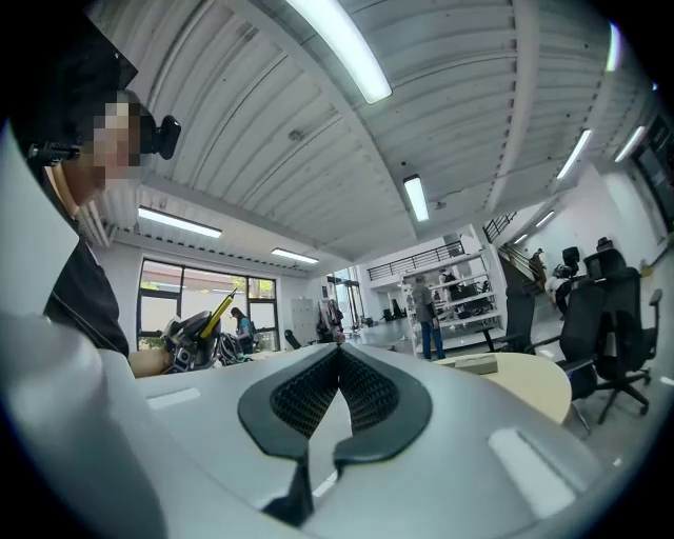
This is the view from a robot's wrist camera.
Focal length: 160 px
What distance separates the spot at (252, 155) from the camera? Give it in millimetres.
About 1365mm.

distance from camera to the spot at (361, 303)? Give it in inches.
241.1in.

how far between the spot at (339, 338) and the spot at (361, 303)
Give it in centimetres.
It's about 161.6cm.

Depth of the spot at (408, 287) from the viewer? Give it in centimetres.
I'd say 333.1cm.

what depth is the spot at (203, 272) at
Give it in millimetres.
3195mm or so.

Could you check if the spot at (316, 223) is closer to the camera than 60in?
No

